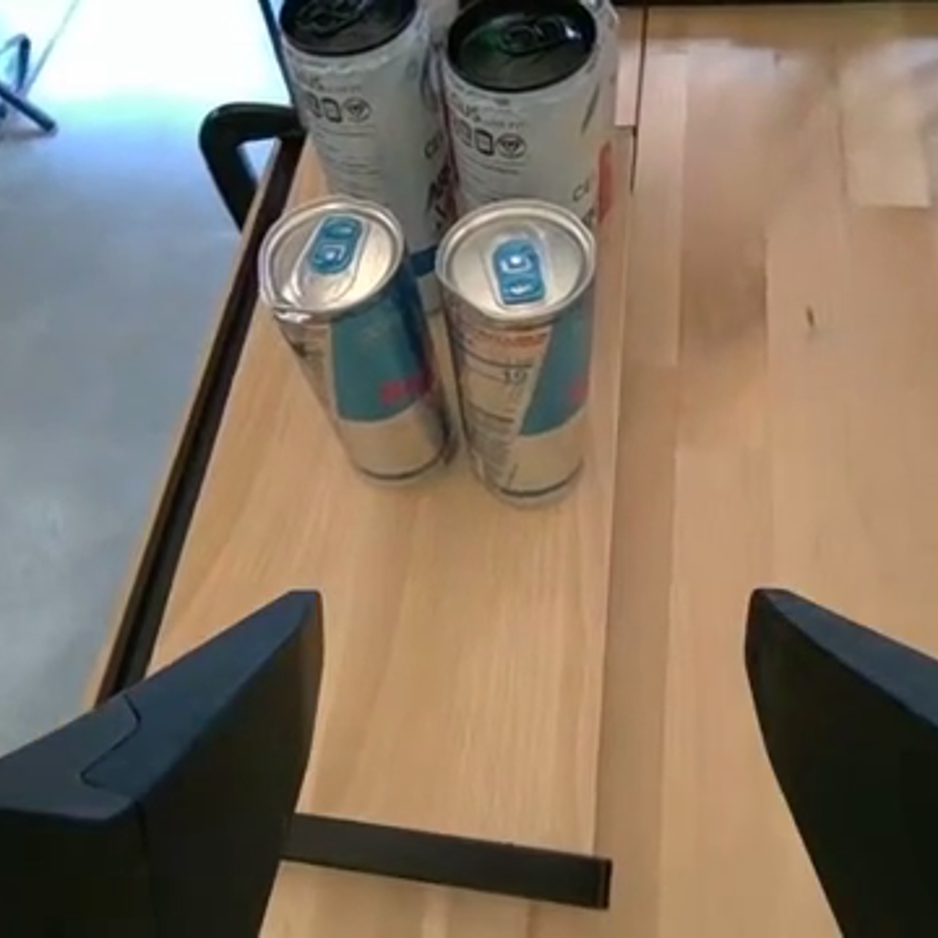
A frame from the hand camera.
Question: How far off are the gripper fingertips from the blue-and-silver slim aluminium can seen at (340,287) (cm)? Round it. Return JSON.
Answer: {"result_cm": 20}

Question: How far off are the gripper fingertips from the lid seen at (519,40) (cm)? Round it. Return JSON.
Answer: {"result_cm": 26}

